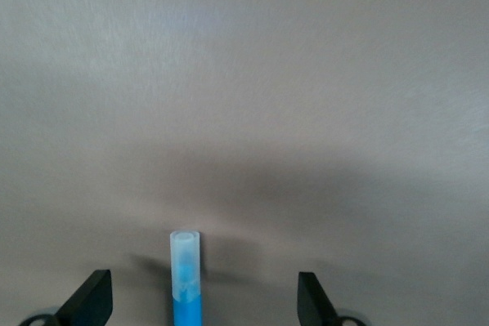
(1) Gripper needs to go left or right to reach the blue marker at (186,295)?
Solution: My answer: left.
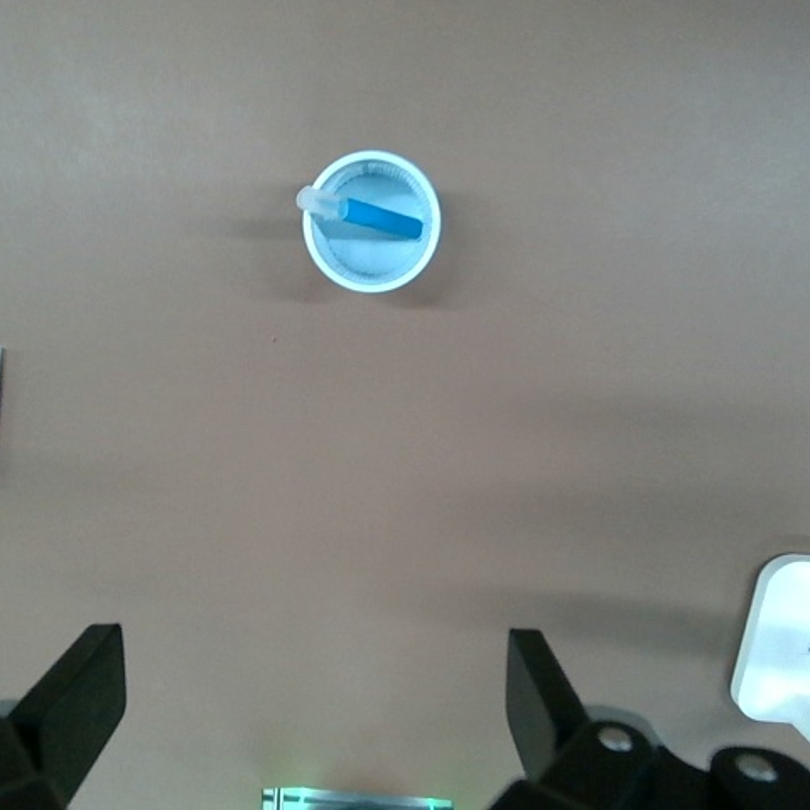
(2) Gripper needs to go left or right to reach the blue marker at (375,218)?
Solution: My answer: right.
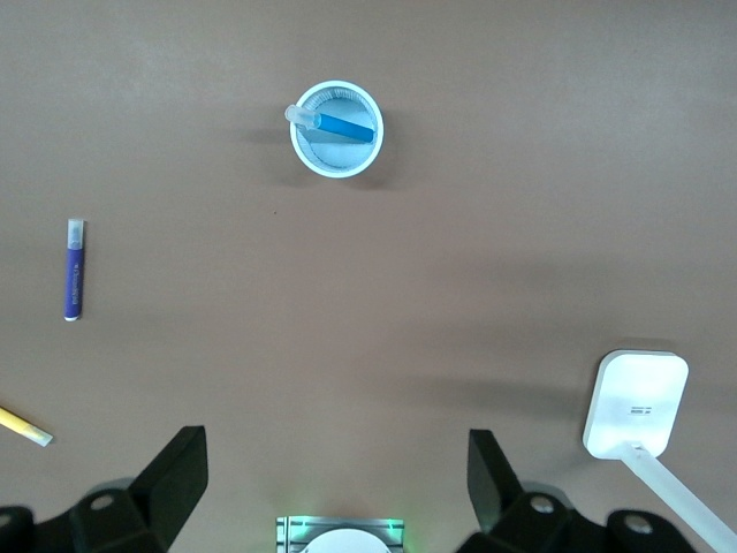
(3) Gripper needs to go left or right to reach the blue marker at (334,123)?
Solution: My answer: left.
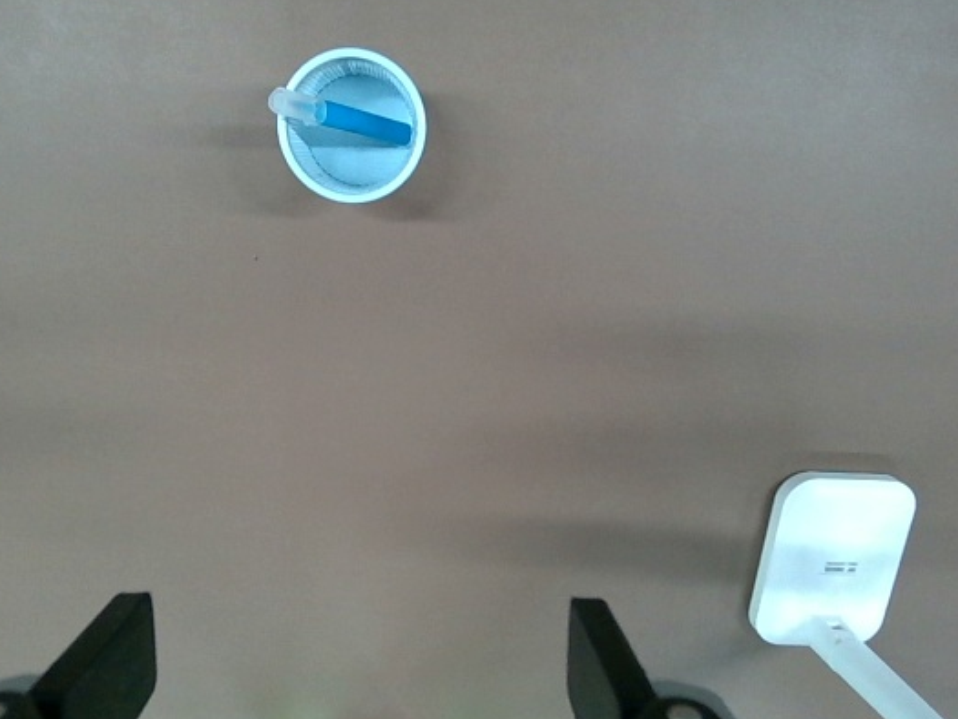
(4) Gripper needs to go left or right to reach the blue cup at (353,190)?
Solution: My answer: left.
